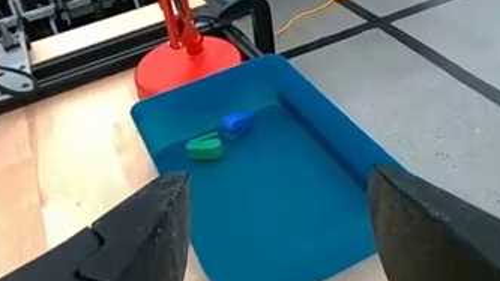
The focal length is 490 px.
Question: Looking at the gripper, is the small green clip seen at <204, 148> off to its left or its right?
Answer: left

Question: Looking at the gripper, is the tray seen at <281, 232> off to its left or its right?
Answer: right

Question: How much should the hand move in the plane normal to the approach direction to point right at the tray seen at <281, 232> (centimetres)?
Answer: right 3.6; down 21.9

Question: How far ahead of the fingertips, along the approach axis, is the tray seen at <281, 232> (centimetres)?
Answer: 28.5

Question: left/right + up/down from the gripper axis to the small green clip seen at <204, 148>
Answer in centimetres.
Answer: left 4.0; down 18.2

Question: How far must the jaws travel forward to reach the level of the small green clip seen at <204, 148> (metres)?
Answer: 0.386

